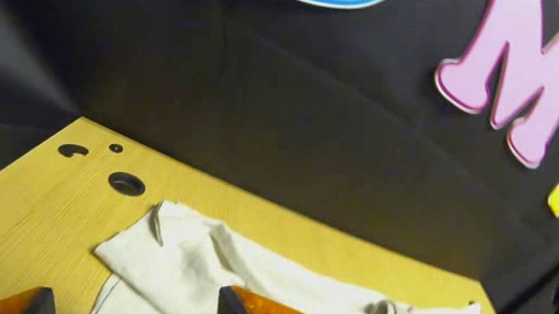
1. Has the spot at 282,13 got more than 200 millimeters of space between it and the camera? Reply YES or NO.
YES.
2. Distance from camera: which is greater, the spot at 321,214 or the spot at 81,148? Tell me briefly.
The spot at 321,214, it's more distant.
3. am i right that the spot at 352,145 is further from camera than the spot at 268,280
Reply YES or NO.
YES.
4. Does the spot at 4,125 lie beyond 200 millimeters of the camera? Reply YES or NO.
YES.
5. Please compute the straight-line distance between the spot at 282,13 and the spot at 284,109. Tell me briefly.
Best guess: 152 millimeters.
